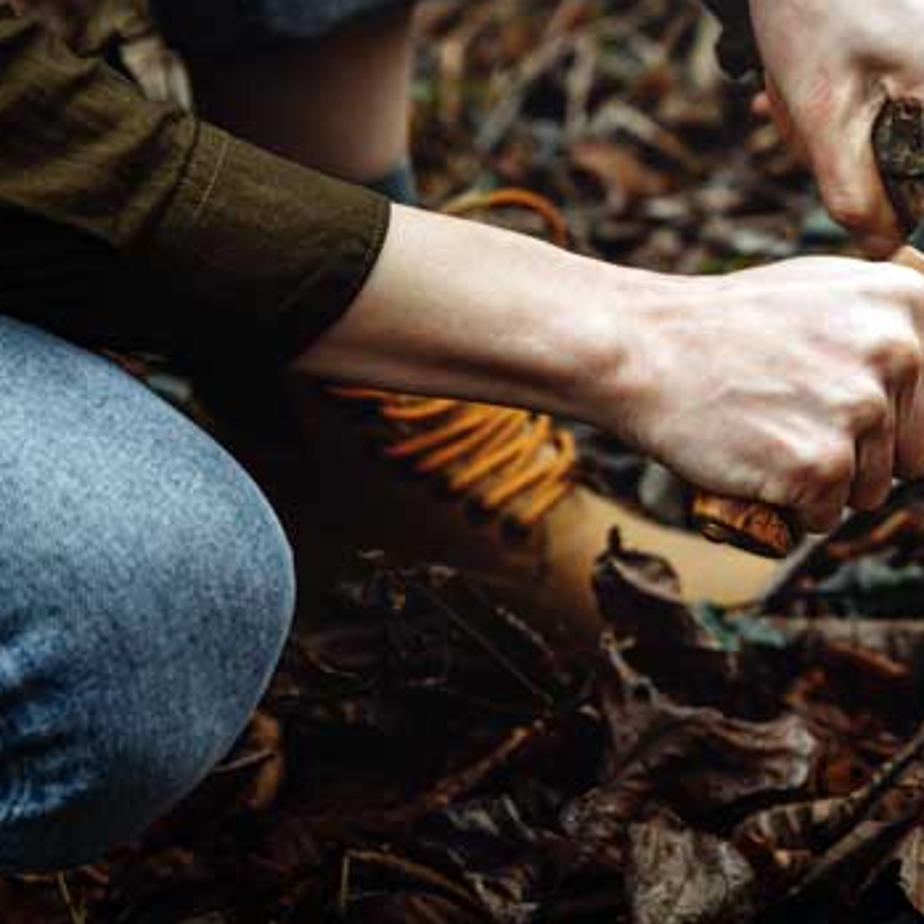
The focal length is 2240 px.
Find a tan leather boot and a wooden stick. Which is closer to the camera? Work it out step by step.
Tan leather boot: at (462, 491), depth ≈ 94.5 cm
Wooden stick: at (901, 144), depth ≈ 83.4 cm
Compare the depths: 83.4 < 94.5
Answer: wooden stick
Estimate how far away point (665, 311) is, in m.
0.726
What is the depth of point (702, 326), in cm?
72.2
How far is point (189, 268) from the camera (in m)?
0.691
